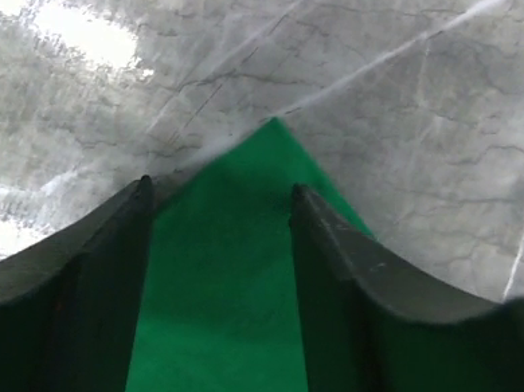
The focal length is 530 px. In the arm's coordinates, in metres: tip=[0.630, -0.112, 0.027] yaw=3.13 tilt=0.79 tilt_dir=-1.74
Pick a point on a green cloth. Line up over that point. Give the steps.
Green cloth: at (218, 372)
Spot straight below the gripper: (218, 189)
Error right in the image: about 0.001 m
Error up in the image: about -0.059 m
Image right, in the arm's axes = (cos(yaw), sin(yaw)) = (cos(3.13), sin(3.13)) = (-1.000, 0.012)
Image up, in the arm's axes = (-sin(yaw), cos(yaw)) = (-0.012, -1.000)
Move = error right * image right + error up * image up = 0.001 * (-1.000, 0.012) + (-0.059) * (-0.012, -1.000) = (0.000, 0.059) m
New position = tip + move = (0.630, -0.112) + (0.000, 0.059) = (0.630, -0.053) m
Distance to move = sqrt(0.000^2 + 0.059^2) = 0.059 m
Lined up already (within 0.02 m)? 0.059 >= 0.02, so no
